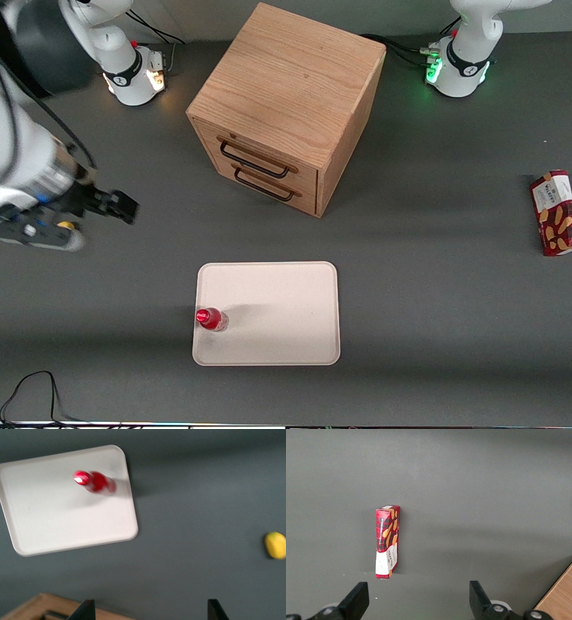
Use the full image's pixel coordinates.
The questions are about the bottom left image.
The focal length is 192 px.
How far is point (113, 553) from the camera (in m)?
0.583
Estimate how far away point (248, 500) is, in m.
0.562
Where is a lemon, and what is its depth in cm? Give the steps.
Location: (277, 545)
Opposite edges: (273, 532), (280, 559)
Apparent size = √((280 − 273)² + (559 − 532)²) = 28 px
True size ≈ 8.1 cm
Distance from the camera = focal length × true size ÷ apparent size = 192 × 8.1 ÷ 28 = 55.5 cm
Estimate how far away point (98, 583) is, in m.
0.597
